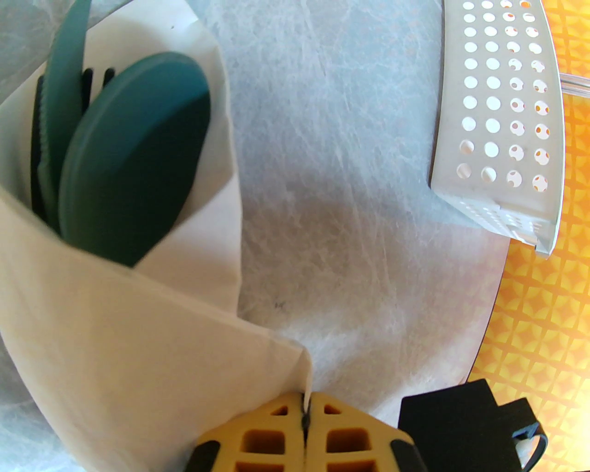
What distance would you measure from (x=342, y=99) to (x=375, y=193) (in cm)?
4.6

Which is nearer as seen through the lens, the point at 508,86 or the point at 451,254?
the point at 508,86

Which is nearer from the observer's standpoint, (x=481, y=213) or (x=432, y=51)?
(x=432, y=51)

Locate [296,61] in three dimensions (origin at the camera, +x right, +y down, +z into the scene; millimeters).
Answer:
(0, -62, 90)

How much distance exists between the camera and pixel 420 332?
0.723ft

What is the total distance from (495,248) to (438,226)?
26.1 centimetres

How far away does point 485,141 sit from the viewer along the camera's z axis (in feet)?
0.460

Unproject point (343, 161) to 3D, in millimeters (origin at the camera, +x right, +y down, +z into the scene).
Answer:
(18, -33, 117)

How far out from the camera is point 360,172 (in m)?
0.125

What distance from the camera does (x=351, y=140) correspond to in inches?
4.59

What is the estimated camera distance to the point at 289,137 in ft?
0.317

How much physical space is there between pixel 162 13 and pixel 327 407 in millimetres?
114

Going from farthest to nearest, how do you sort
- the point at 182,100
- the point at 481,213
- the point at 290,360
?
the point at 481,213 > the point at 290,360 > the point at 182,100

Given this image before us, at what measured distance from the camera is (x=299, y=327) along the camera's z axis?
12.1 centimetres

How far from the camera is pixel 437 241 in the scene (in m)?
0.200

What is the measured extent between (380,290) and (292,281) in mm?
65

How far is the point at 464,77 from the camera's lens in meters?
0.147
